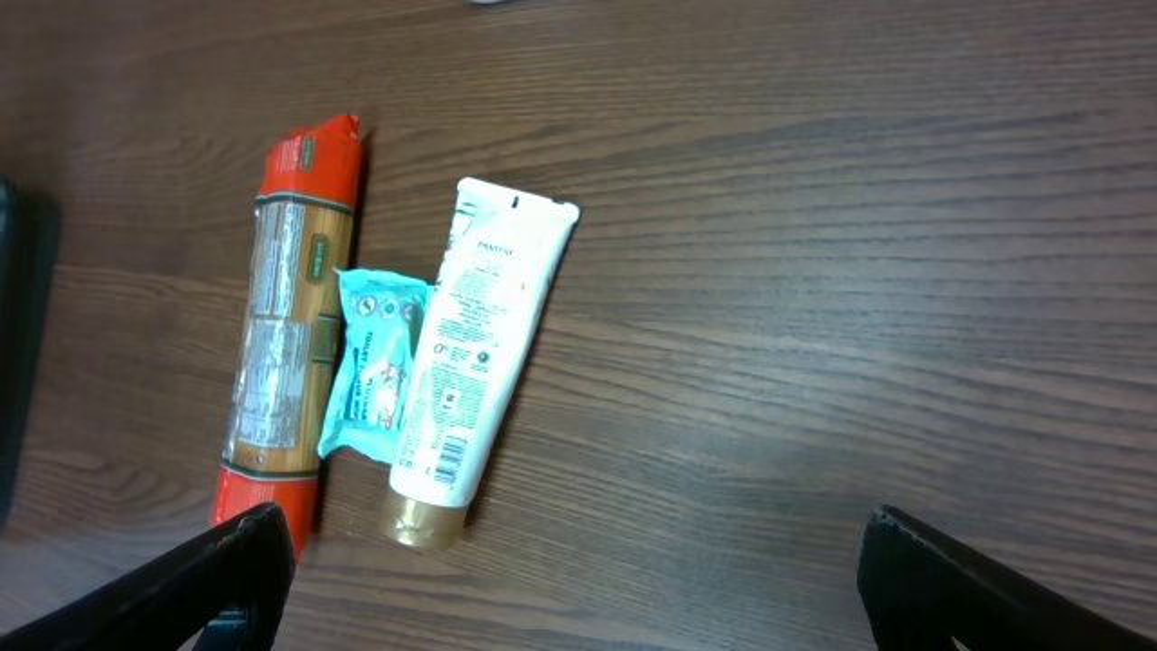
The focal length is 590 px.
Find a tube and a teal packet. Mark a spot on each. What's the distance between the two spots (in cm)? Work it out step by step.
Tube: at (512, 226), depth ≈ 34.9 cm
Teal packet: at (384, 295), depth ≈ 37.3 cm
Offset across the image ≈ 9.3 cm
Depth offset = 37.3 − 34.9 = 2.4 cm
Total distance = √(offset across the image² + depth offset²) = √(9.3² + 2.4²) = 9.6 cm
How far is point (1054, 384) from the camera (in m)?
0.26
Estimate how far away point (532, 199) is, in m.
0.35
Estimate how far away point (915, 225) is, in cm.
28.9
